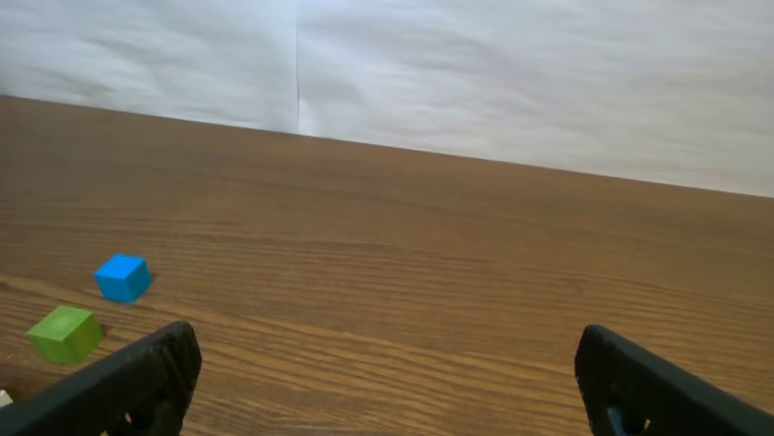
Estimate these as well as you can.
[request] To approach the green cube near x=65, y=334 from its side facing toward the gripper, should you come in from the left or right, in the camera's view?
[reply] right
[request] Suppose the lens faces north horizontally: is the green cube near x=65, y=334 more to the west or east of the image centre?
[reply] west
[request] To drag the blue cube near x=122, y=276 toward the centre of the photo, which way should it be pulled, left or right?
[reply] right
